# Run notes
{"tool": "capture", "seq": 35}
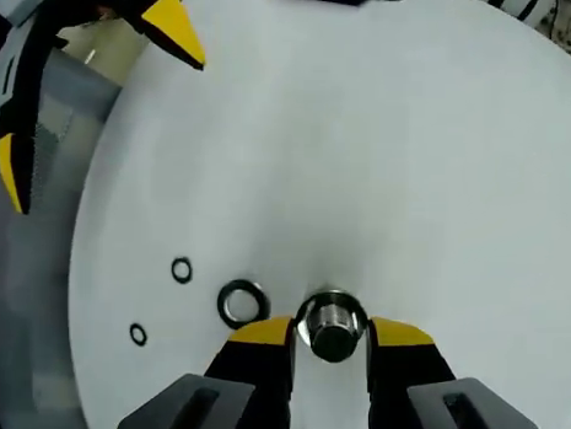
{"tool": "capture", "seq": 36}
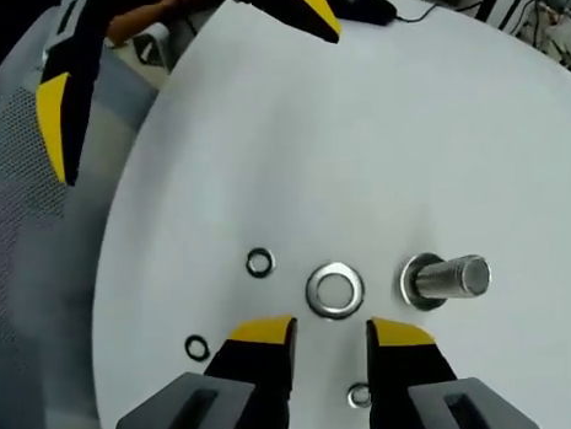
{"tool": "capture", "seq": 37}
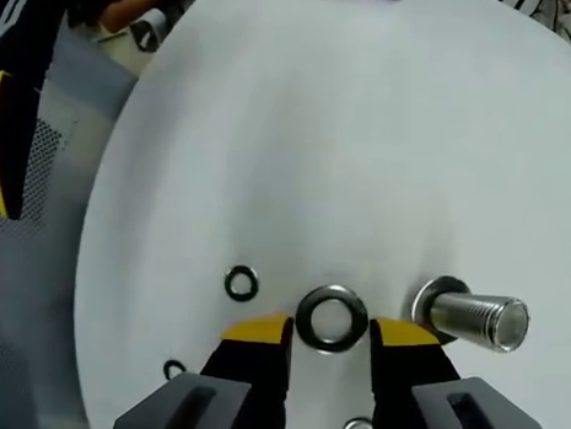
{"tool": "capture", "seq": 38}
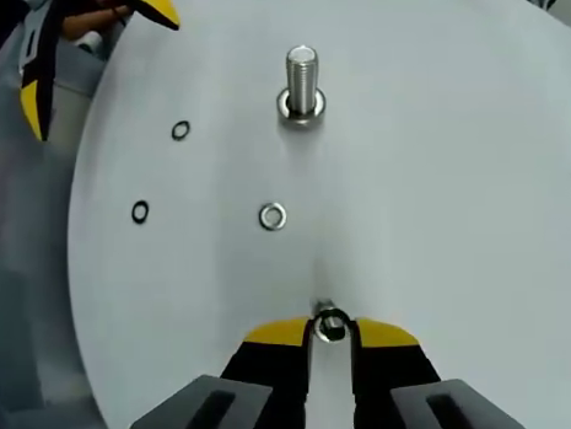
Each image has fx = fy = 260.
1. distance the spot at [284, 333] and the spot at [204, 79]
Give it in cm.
Roughly 21.8 cm
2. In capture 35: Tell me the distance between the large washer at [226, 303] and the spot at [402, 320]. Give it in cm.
Roughly 11.4 cm
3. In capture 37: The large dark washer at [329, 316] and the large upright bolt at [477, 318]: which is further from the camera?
The large dark washer
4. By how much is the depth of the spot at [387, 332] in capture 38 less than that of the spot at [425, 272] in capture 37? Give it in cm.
3.0 cm
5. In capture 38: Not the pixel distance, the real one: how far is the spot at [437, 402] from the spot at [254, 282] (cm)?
Roughly 13.8 cm
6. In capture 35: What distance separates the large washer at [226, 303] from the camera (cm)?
Roughly 16.2 cm
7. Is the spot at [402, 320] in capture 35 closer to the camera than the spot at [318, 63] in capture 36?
Yes
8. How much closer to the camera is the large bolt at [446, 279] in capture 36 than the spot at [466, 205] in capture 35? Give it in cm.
5.4 cm
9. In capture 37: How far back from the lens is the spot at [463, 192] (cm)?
Roughly 12.6 cm
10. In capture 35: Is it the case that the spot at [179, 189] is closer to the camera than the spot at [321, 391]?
No
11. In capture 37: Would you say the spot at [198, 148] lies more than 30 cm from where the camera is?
No
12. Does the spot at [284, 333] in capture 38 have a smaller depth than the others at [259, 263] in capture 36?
Yes
